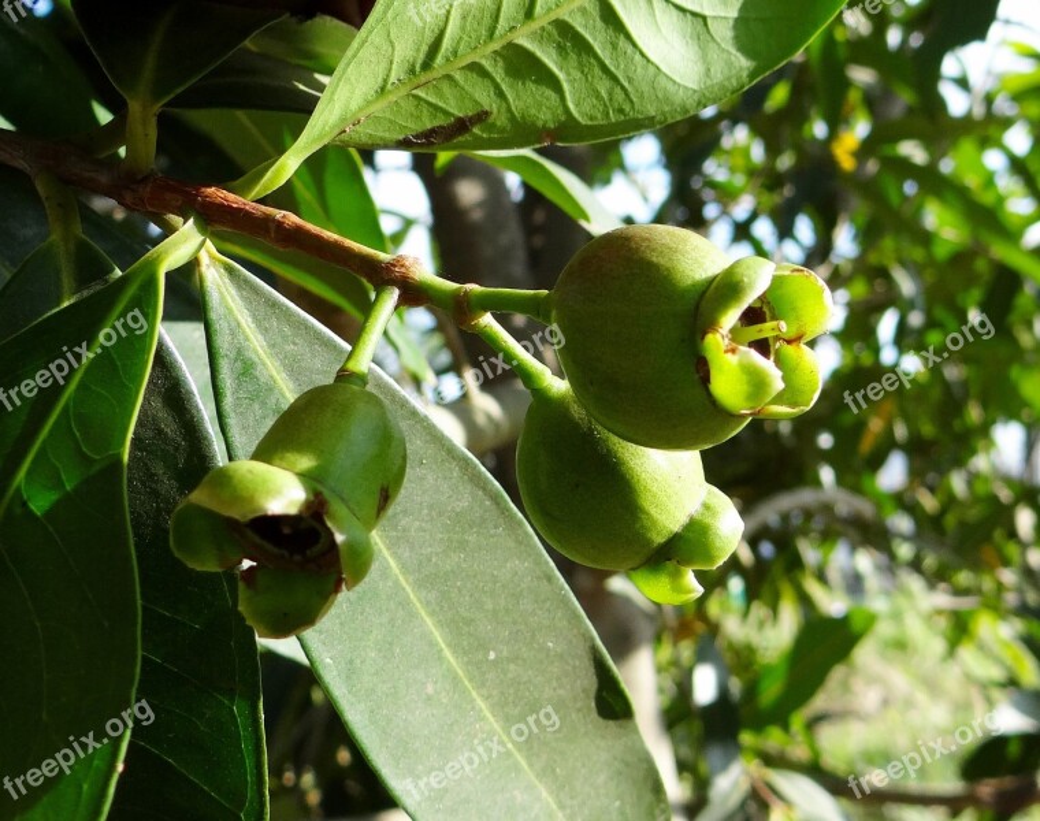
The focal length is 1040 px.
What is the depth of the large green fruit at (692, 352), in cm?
14.1
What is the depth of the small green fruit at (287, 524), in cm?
13.3
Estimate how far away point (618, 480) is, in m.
0.167
